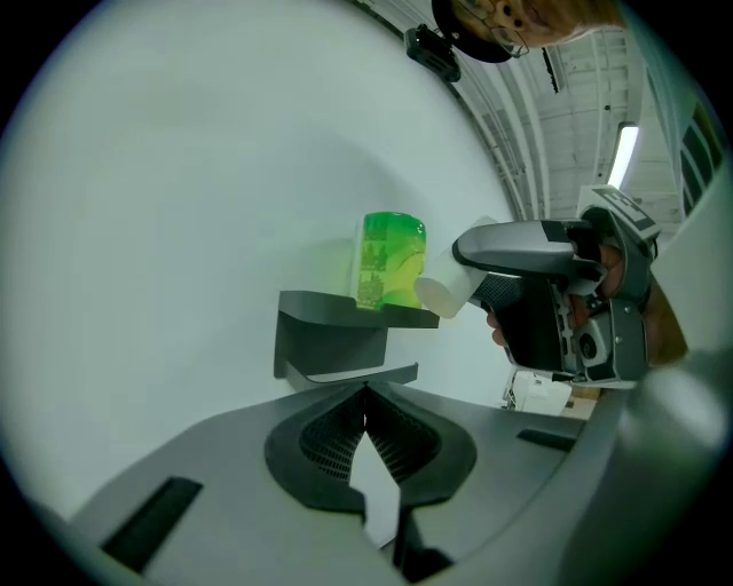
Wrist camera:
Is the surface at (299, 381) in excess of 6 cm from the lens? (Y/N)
Y.
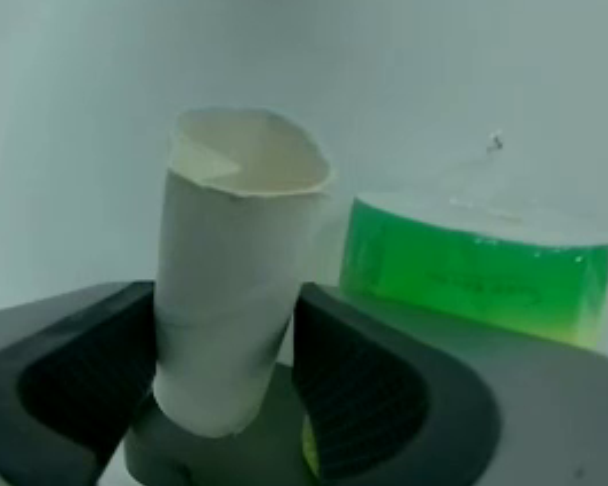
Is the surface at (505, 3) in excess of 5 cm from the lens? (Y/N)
Y.
